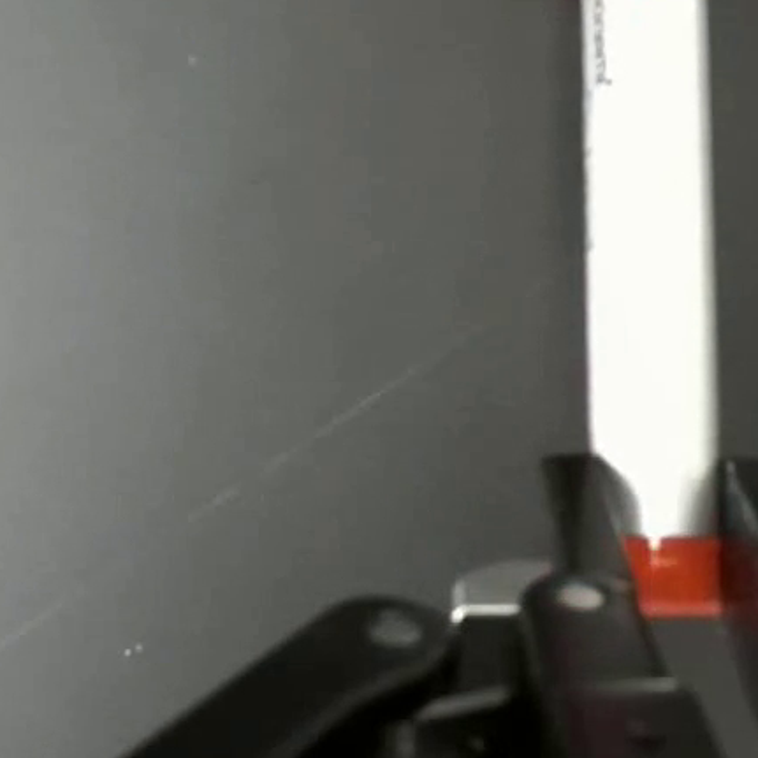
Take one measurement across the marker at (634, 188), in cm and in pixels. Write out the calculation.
Physical size ≈ 1.7 cm
Opposite edges: (587, 189), (710, 188)
Apparent size = sqrt((710 - 587)^2 + (189 - 188)^2) = 123 px
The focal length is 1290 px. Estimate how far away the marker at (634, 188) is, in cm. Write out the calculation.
Distance from the camera = focal length * physical size / apparent size = 1290 * 1.7 / 123 = 17.8 cm
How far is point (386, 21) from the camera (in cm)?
20.0
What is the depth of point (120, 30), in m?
0.20
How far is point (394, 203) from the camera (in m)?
0.20
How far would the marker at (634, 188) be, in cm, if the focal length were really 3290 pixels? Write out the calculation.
Distance from the camera = focal length * physical size / apparent size = 3290 * 1.7 / 123 = 45.5 cm
